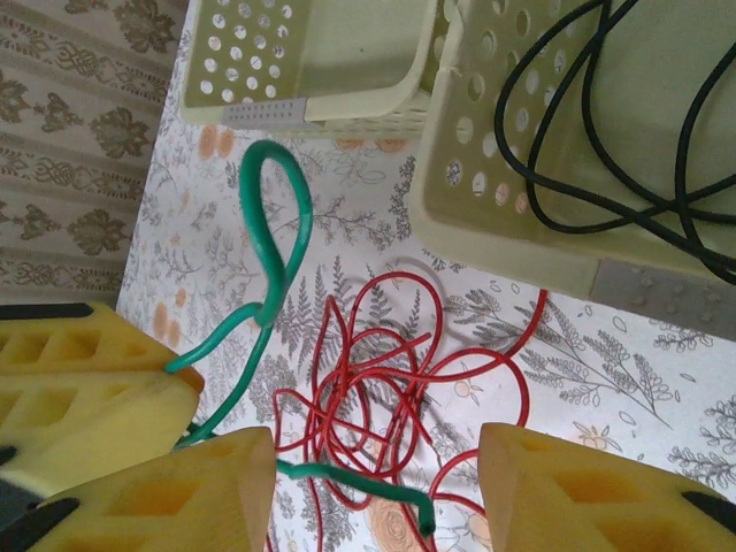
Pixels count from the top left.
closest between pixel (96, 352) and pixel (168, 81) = pixel (96, 352)
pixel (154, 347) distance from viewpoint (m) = 0.118
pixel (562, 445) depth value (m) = 0.078
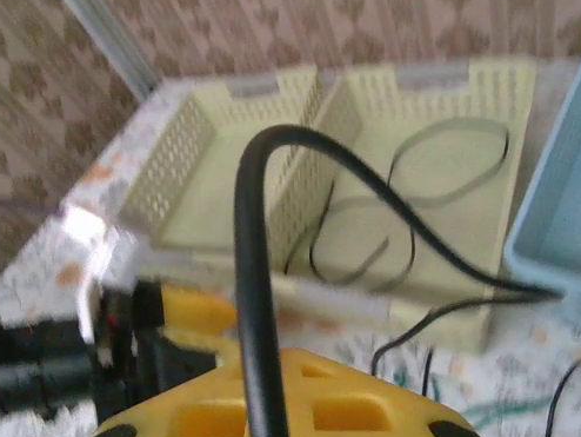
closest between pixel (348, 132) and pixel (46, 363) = pixel (46, 363)
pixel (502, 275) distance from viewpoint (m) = 0.384
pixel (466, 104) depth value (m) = 0.491
